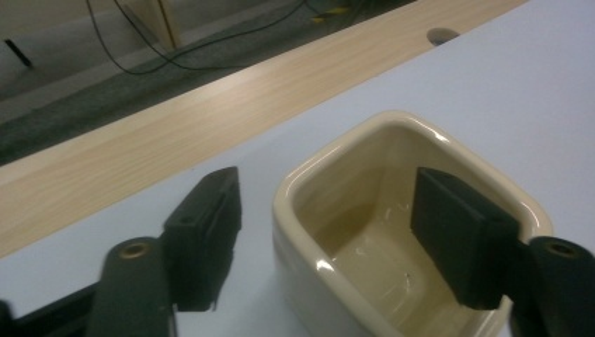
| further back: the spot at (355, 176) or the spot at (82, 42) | the spot at (82, 42) |
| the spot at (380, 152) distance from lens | 5.8 in |
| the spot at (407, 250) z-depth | 7.8 in |
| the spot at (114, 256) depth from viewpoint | 2.6 in |
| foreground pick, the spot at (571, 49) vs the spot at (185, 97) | the spot at (185, 97) |
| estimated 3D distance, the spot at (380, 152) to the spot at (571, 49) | 14.6 in |
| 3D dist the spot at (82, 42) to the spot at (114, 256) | 65.5 in |
